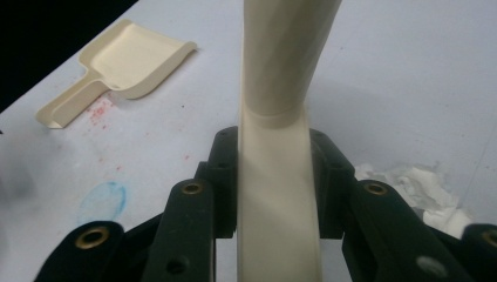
Would the handle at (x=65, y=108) be too wide for fingers opened to 1 cm?
Answer:
yep
what move in the camera's directions, left/right, up/down and forward/back, gets the cream plastic dustpan at (x=130, y=58) to where the handle at (x=65, y=108) is? Measure in centimetres.
Answer:
5.3 cm left, 7.5 cm down and 5.0 cm back
